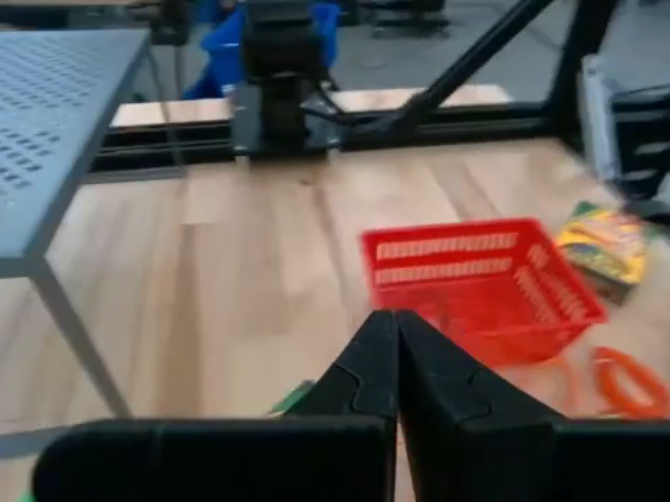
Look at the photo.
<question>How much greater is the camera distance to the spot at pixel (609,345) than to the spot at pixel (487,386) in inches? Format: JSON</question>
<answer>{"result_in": 10.8}</answer>
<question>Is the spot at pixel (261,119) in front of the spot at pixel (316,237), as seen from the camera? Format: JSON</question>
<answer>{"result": false}</answer>
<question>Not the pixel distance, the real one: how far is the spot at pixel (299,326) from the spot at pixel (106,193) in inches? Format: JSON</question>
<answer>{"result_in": 11.3}</answer>
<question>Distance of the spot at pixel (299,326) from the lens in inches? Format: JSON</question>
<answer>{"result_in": 14.1}</answer>
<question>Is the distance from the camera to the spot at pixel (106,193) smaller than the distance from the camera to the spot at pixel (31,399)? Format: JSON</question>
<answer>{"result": false}</answer>
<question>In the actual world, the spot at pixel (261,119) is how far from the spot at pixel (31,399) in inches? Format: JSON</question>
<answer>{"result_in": 14.3}</answer>
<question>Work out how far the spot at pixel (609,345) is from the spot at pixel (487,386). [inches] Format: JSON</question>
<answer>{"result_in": 13.4}</answer>
